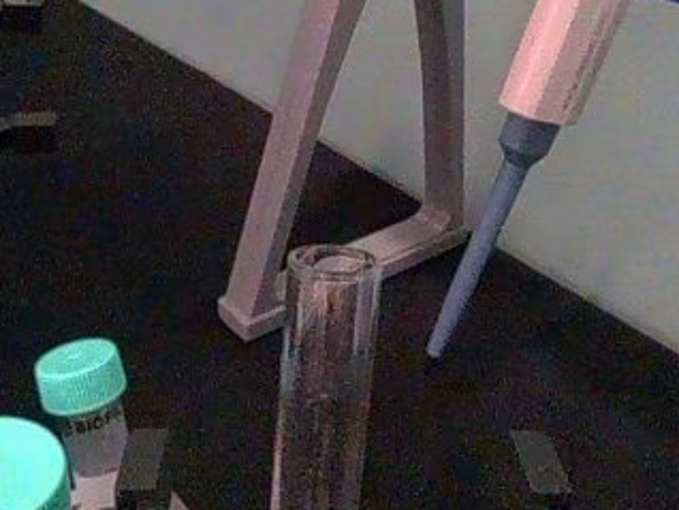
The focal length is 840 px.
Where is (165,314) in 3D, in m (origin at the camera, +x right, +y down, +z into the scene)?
(-0.088, 0.030, 0.425)

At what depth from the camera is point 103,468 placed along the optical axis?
22.2cm

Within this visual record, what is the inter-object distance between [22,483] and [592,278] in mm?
358

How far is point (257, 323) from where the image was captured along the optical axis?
410mm

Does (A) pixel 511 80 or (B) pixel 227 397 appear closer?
(A) pixel 511 80

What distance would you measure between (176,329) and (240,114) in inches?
10.05

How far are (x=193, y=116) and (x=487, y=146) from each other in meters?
0.23

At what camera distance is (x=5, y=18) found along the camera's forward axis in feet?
1.25

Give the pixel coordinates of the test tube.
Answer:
(321, 425)

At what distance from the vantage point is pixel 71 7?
80.1cm

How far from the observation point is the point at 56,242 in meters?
0.47

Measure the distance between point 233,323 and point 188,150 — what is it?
0.20 metres

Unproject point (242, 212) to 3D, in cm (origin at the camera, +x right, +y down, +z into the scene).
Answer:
(-6.0, -2.6, 51.4)

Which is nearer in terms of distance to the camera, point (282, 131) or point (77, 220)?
point (282, 131)

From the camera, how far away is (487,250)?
0.969 feet

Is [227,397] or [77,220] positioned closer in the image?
[227,397]

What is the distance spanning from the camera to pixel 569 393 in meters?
0.41

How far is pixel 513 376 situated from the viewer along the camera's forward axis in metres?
0.41
